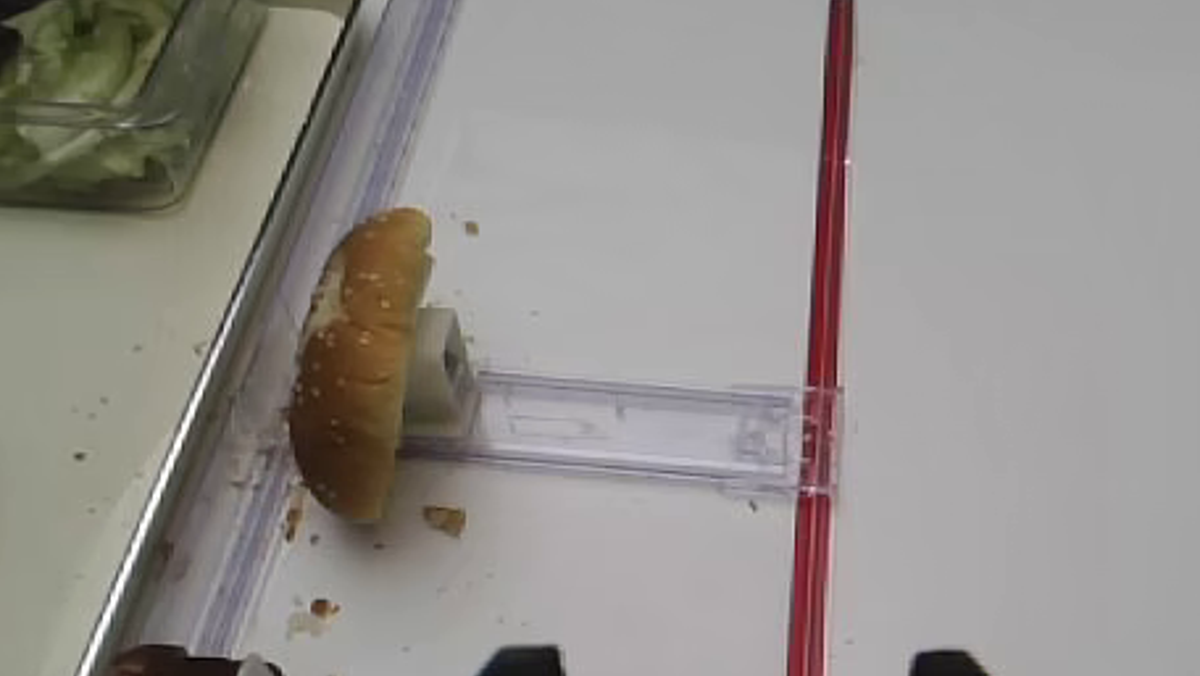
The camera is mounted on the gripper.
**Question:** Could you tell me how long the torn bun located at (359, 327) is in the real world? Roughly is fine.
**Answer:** 8 cm

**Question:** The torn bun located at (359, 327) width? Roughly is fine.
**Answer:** 3 cm

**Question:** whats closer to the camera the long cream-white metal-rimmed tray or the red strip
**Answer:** the red strip

